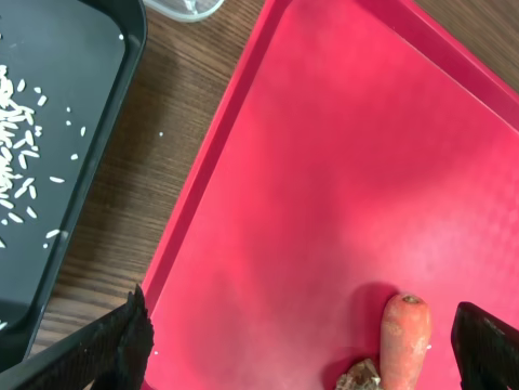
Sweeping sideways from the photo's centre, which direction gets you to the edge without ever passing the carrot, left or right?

left

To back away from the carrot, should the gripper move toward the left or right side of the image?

left

